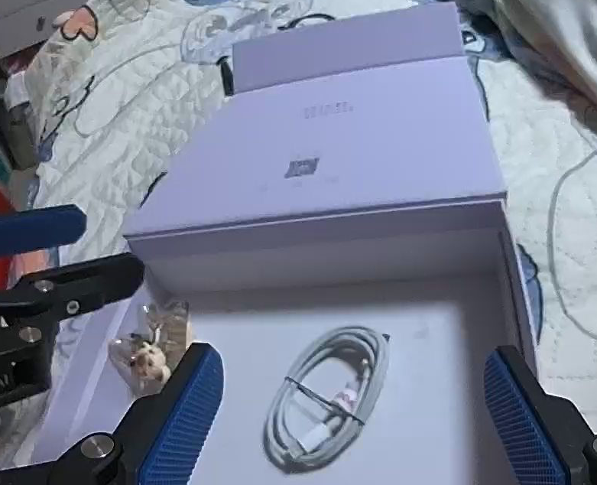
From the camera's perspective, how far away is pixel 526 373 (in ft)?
0.306

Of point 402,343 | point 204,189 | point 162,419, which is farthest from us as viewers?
point 204,189

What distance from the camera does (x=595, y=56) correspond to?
30.0 cm

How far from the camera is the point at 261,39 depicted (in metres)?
0.435

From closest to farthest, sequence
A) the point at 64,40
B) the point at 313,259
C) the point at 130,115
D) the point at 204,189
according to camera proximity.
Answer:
the point at 313,259 < the point at 204,189 < the point at 130,115 < the point at 64,40

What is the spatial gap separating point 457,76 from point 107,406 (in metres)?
0.334

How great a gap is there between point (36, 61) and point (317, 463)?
0.615 m

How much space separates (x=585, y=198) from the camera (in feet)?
0.846

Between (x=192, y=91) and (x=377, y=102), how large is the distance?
0.747 ft

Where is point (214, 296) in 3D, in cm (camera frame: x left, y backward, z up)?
(5.4, -29.7, -3.4)

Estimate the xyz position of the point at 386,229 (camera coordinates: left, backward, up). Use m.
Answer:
(-0.045, -0.237, 0.006)

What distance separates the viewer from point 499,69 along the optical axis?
0.388 metres

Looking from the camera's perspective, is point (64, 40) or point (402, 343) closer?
point (402, 343)

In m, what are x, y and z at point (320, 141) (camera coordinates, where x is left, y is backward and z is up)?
(-0.014, -0.300, 0.065)

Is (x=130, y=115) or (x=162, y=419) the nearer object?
(x=162, y=419)

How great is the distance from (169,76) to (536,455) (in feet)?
1.721

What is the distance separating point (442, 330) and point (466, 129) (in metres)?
0.121

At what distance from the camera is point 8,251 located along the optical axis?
0.179m

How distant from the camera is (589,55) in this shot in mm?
304

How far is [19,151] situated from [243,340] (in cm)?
160.0

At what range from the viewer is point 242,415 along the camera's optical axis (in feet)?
0.772

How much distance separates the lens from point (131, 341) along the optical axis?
25.8 centimetres

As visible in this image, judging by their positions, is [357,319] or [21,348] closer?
[21,348]
